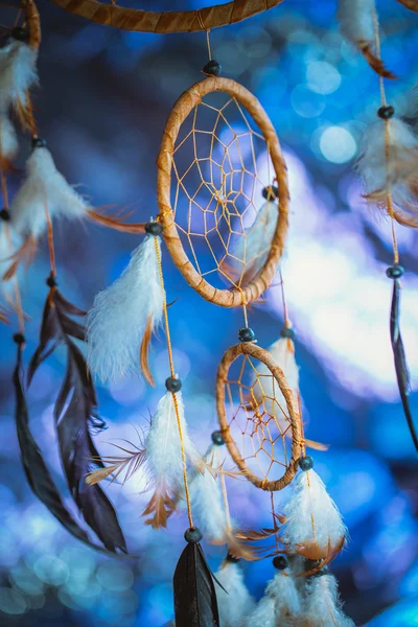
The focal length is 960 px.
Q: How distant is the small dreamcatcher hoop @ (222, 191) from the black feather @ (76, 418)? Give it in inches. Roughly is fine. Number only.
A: 4
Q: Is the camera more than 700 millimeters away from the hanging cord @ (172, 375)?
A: No
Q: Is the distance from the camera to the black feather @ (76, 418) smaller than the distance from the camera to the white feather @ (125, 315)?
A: No
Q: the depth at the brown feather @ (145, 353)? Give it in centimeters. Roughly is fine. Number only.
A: 35
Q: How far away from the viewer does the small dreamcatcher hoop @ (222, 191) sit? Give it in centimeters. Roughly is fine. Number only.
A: 38
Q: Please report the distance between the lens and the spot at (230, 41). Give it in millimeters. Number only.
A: 430
